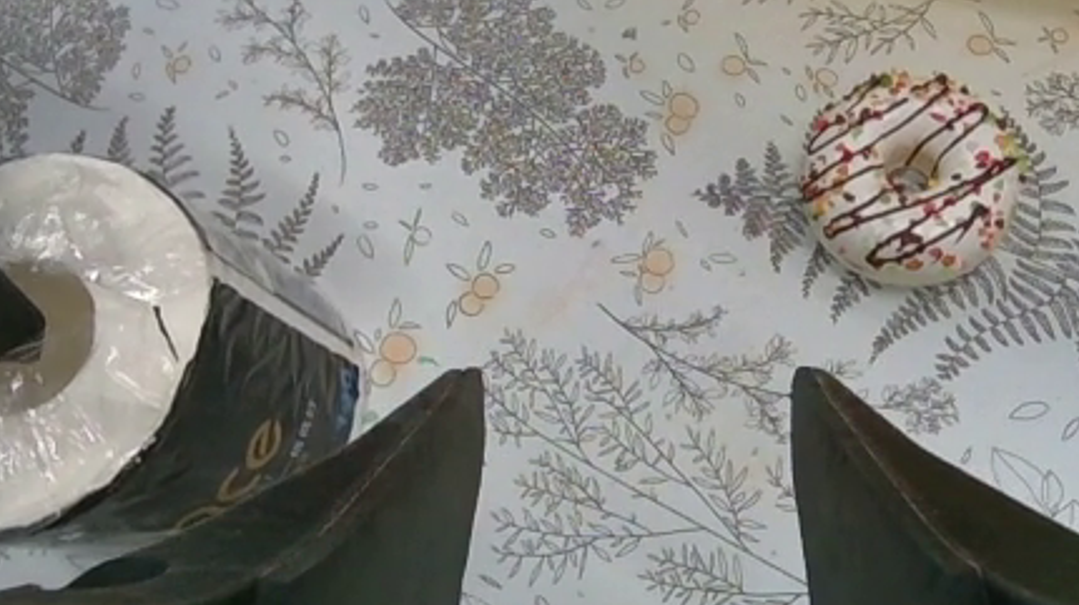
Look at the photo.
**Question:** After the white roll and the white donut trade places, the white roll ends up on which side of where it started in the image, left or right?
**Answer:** right

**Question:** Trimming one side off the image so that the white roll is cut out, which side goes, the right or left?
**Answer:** left

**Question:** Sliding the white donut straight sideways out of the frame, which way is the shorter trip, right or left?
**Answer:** right

